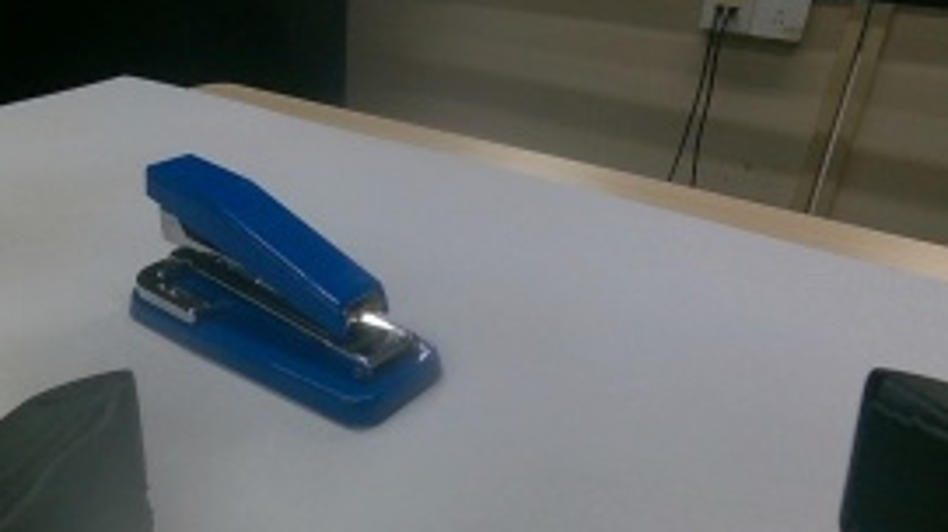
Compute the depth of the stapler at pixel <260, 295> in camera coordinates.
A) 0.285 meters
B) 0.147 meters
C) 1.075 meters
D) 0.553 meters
A
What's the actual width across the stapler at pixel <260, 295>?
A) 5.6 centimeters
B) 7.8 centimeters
A
